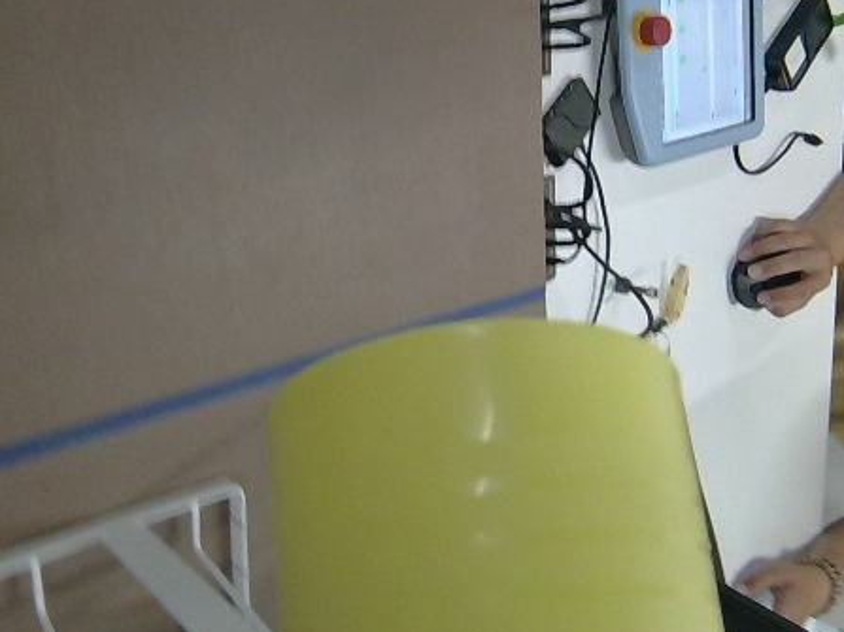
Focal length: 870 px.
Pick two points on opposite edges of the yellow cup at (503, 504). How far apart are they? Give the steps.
Real size ≈ 6.3 cm
Edge pixels: (274, 504), (701, 504)
Size in pixels = 701 - 274 = 427 px
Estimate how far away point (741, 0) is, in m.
0.862
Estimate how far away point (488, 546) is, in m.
0.111
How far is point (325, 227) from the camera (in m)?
0.479
